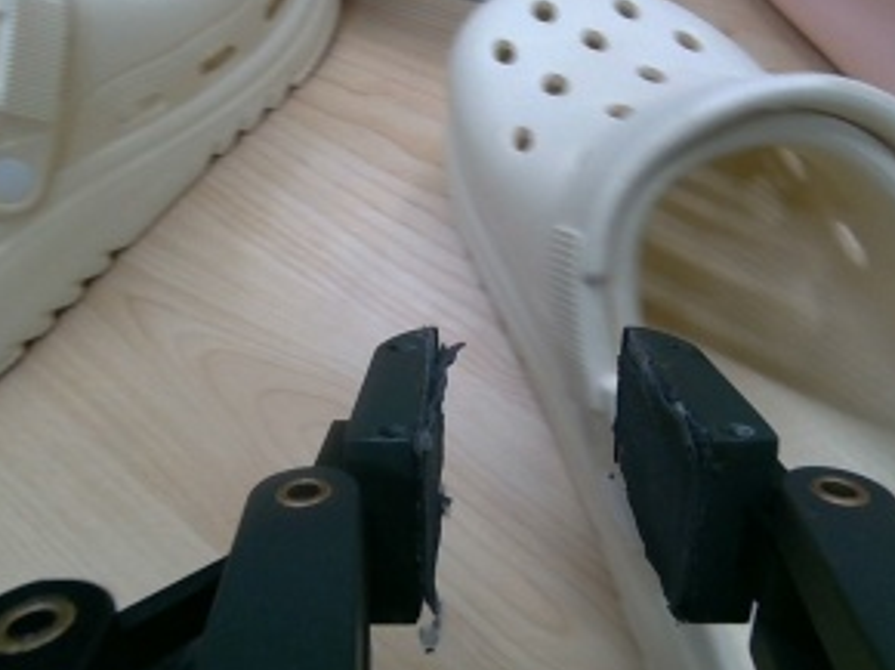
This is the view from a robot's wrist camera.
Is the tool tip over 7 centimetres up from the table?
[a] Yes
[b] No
a
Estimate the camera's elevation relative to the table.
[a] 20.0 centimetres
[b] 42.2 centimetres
a
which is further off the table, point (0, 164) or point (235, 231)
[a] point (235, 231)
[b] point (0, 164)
b
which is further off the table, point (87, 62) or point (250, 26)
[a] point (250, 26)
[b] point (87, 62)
b
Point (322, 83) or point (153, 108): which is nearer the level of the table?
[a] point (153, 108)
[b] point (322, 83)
b
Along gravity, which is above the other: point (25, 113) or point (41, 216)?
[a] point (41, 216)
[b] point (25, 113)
b
